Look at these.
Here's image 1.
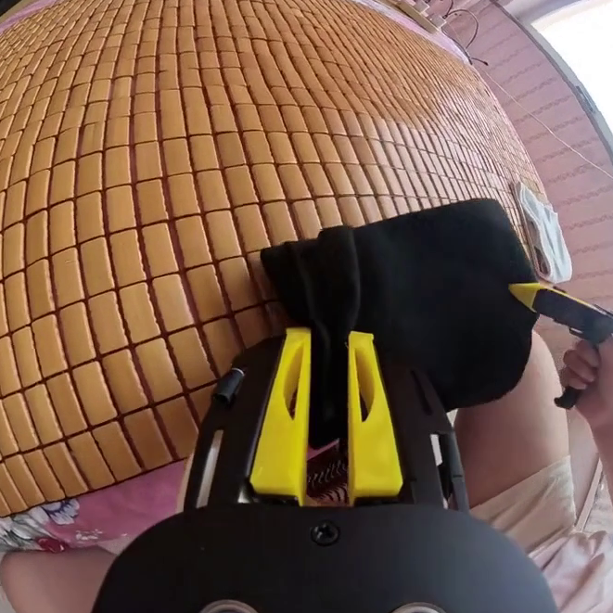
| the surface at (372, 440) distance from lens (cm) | 6.8 |
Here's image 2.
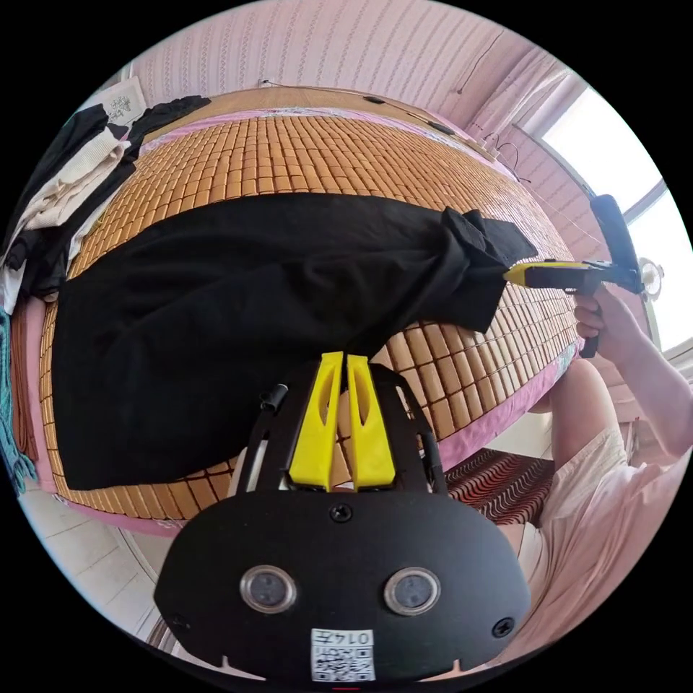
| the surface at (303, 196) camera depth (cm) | 23.3 |
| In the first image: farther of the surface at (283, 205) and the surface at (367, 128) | surface at (367, 128) |
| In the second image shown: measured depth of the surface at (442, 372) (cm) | 21.6 |
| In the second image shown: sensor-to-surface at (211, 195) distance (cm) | 20.7 |
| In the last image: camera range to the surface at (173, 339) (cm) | 14.1 |
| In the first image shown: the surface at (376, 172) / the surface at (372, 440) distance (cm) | 29.5 |
